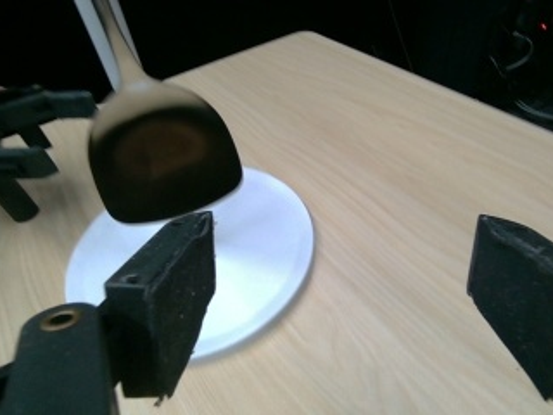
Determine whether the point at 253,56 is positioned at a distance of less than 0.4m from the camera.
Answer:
no
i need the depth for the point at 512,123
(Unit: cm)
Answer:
42.3cm
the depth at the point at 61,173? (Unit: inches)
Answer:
17.2in
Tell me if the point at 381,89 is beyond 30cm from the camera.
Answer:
yes
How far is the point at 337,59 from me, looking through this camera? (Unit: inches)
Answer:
22.6in
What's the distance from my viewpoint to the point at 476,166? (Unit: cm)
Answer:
37.8cm
